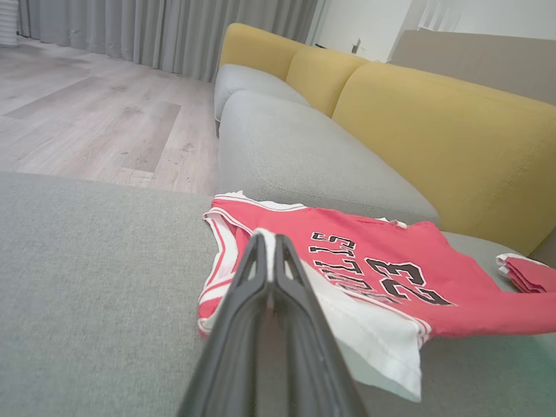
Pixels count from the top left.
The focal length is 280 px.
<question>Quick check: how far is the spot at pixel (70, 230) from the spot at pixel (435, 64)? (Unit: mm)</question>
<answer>The distance separating the spot at pixel (70, 230) and the spot at pixel (435, 64) is roughly 1668 millimetres.</answer>
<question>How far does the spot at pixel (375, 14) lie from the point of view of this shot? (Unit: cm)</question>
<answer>Relative to the camera, the spot at pixel (375, 14) sits at a depth of 198.6 centimetres.</answer>
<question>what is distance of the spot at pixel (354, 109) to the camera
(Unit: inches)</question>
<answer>The spot at pixel (354, 109) lies at roughly 56.9 inches from the camera.</answer>
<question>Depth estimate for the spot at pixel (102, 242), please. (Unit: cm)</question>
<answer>The spot at pixel (102, 242) appears at a camera distance of 27.7 centimetres.</answer>
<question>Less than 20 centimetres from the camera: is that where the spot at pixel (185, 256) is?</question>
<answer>no</answer>
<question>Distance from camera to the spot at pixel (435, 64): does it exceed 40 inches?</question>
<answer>yes</answer>
